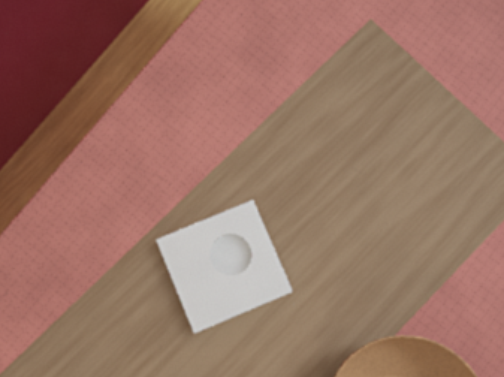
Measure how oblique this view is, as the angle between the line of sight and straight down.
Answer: around 13°
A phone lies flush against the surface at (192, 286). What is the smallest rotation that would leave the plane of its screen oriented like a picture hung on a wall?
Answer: around 90°
